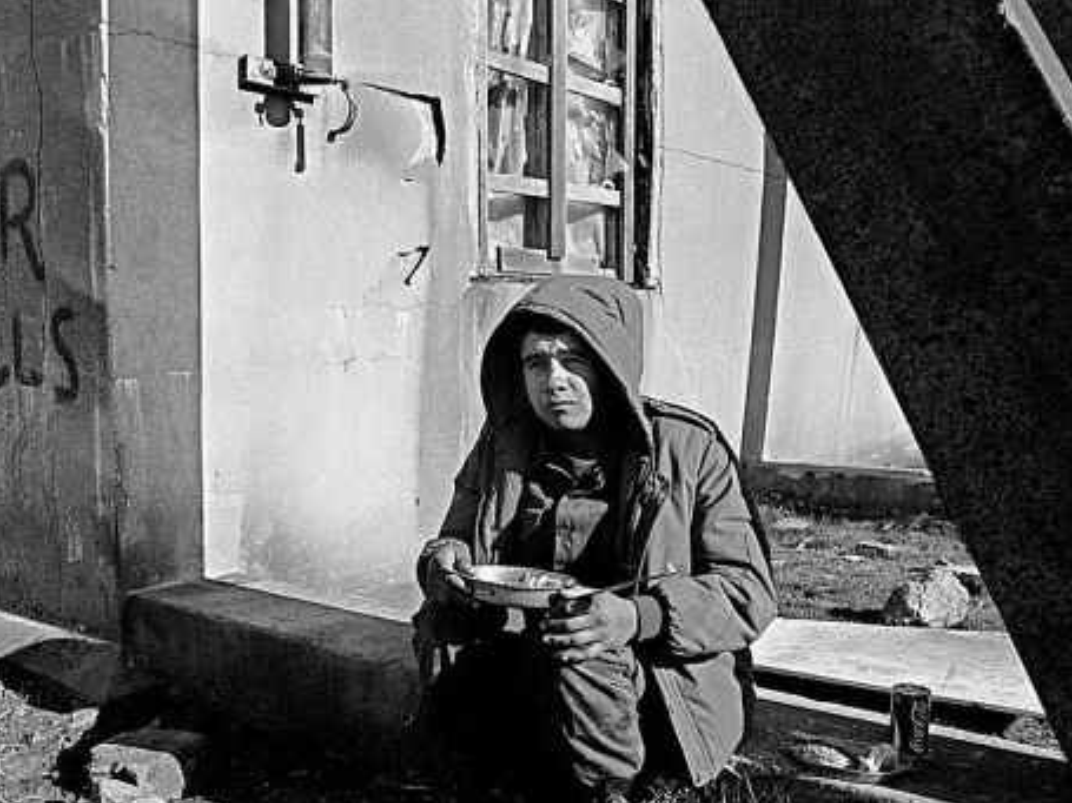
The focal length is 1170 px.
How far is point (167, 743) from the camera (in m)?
3.551
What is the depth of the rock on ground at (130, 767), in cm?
335.4
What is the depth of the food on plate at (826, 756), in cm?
289.8
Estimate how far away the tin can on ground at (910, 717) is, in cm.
288.7
